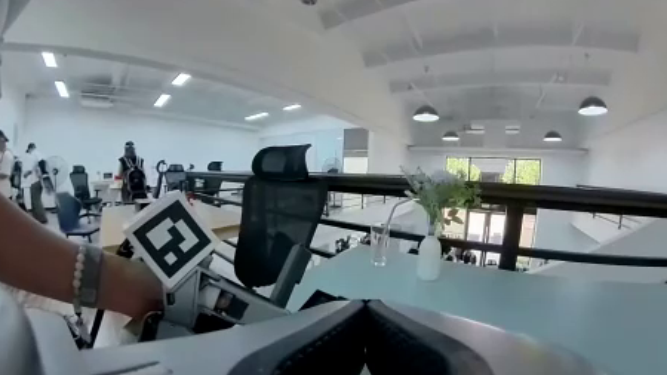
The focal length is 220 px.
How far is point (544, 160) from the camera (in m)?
5.13
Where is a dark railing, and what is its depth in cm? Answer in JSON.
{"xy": [519, 200], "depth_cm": 66.0}
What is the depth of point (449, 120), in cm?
604.2
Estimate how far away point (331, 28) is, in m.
3.55
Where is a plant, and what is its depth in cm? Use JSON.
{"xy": [440, 193], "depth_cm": 58.0}
